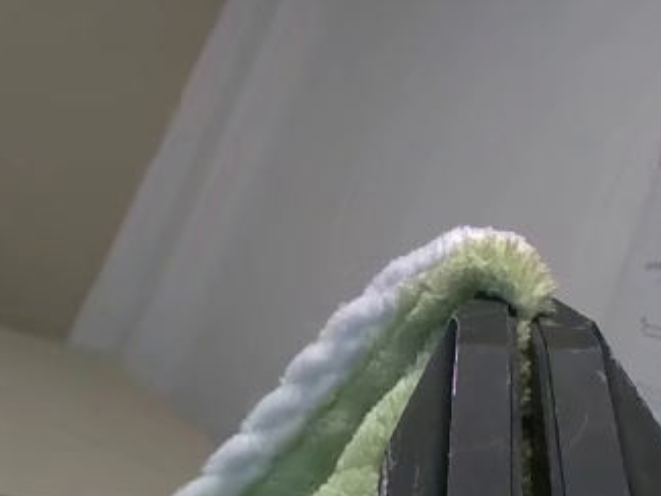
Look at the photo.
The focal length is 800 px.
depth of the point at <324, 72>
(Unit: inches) 92.3 in, roughly.
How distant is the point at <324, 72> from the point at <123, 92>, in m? About 0.560 m, straight-line.
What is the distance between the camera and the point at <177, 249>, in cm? About 241.5 cm.
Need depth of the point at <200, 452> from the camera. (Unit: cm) Roughly 172.0 cm.
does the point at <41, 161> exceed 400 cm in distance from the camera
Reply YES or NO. NO
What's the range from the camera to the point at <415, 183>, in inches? I'd estimate 75.8 in.
